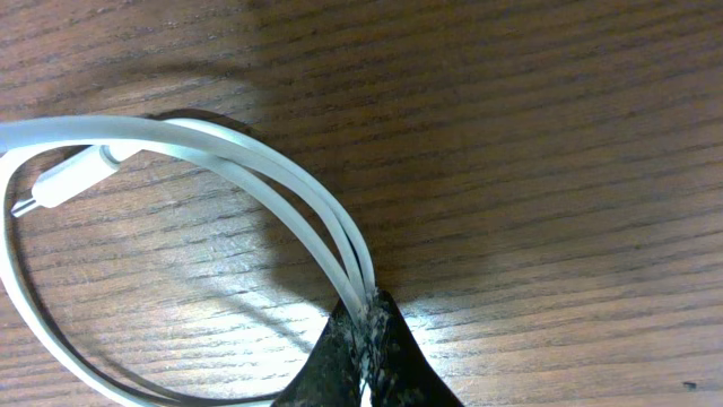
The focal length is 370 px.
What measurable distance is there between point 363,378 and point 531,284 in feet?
0.17

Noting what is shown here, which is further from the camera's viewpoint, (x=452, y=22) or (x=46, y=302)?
(x=46, y=302)

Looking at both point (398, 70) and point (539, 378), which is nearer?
point (398, 70)

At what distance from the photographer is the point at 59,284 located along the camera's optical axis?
9.7 cm

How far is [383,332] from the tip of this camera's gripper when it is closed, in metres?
0.02

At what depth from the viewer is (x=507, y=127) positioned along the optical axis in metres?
0.08

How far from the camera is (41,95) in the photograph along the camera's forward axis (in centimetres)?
8.0

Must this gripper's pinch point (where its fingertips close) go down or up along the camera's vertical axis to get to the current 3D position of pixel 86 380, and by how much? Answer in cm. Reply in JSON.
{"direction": "down", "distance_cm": 1.8}

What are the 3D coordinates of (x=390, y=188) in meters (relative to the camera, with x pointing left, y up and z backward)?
(-0.007, 0.003, -0.084)

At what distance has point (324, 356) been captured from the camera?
2.70 inches

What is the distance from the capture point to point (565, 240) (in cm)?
8.7

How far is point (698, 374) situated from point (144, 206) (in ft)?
0.50

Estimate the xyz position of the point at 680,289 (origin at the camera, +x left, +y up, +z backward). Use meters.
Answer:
(-0.081, -0.022, -0.091)

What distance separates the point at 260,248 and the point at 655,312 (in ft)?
0.34

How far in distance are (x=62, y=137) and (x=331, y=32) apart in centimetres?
6.0

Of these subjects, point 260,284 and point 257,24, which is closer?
point 257,24

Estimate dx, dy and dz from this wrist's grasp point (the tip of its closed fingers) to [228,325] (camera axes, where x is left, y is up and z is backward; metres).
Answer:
(0.035, 0.001, -0.005)

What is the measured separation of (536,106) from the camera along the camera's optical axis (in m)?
0.08

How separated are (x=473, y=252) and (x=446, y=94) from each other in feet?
0.13

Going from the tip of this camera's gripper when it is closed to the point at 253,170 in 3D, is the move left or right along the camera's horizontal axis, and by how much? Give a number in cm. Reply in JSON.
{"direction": "left", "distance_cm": 2.4}

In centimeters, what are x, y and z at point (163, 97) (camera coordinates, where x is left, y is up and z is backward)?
(4.2, 2.3, -7.9)

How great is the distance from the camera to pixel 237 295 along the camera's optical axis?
9.6 centimetres

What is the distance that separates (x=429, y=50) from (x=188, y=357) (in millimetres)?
103

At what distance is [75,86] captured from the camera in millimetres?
79

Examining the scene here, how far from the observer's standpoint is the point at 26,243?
3.67 inches
